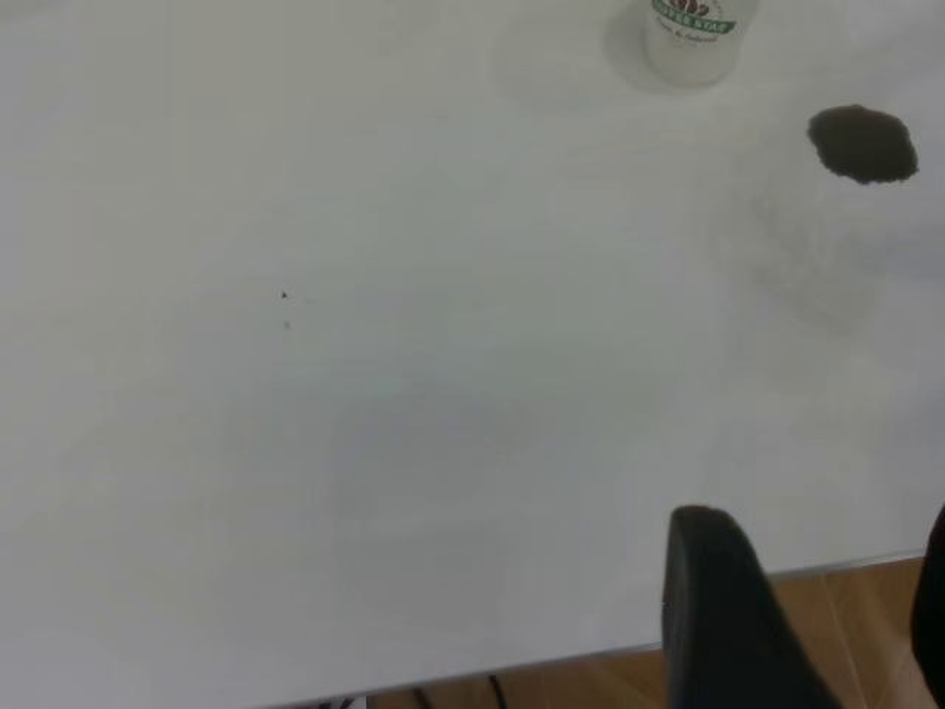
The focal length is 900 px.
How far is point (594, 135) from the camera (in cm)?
60.1
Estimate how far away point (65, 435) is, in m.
0.516
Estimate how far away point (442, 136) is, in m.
0.605
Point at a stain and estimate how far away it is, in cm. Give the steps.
Position in the image: (864, 146)
Edges: (816, 147), (910, 141)
Size in the image = √((910 − 816)² + (147 − 141)²) = 94 px
Real size ≈ 6.1 cm
Distance = focal length × real size / size in the image = 900 × 6.1 / 94 = 58.4 cm
